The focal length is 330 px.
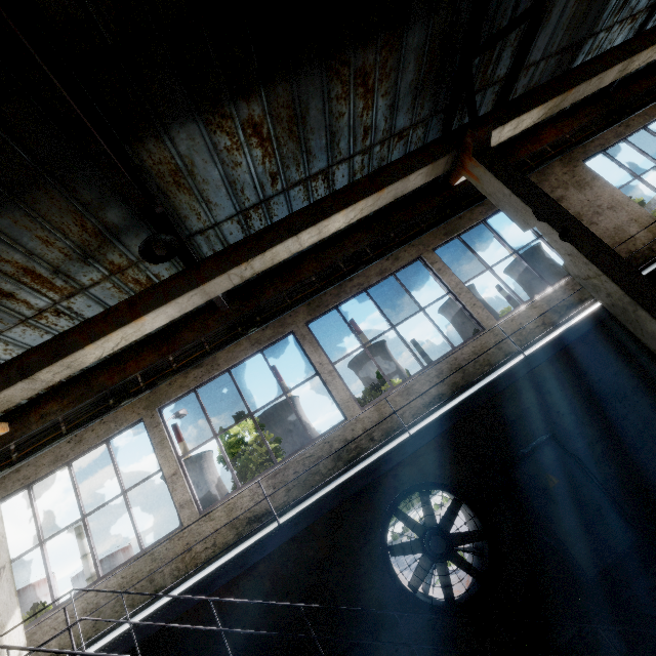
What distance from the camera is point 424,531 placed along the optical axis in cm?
653

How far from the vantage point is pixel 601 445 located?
23.1 feet

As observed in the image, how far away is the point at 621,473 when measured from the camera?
6812 mm

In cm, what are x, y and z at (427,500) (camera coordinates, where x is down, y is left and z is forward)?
(357, -207, 679)

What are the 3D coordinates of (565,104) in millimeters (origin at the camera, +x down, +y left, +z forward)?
(-4862, -5152, 7121)

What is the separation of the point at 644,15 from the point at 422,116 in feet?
25.4

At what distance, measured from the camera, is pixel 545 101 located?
666 centimetres

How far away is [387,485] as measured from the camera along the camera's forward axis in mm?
6953

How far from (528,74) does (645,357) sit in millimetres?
7603

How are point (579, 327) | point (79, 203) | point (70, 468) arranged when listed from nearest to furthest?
point (79, 203), point (579, 327), point (70, 468)

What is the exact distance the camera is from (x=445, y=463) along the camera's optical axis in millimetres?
7051

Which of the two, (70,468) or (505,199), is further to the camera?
(70,468)

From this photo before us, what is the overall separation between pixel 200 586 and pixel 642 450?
347 inches

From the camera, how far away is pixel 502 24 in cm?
677

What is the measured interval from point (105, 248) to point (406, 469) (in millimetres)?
7371

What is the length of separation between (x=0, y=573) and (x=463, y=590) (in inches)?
296

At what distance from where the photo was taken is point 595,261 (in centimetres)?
525

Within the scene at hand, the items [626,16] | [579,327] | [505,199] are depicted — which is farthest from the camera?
[626,16]

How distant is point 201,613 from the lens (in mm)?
6293

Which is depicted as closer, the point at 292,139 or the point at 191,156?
the point at 191,156

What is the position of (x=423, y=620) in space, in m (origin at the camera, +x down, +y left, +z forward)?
(5.43, -1.78, 6.08)

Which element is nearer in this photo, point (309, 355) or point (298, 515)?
point (298, 515)

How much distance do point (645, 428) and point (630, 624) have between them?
154 inches
